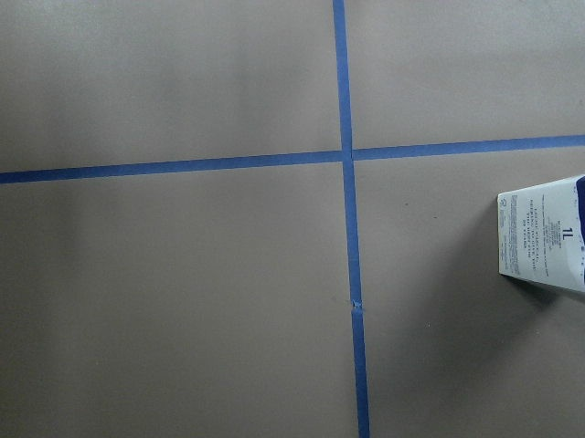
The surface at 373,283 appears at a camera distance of 377 millimeters.
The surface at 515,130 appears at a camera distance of 371 millimeters.
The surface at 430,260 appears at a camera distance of 375 millimeters.
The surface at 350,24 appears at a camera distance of 377 millimeters.
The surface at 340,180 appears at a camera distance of 378 millimeters.
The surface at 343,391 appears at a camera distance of 379 millimeters.
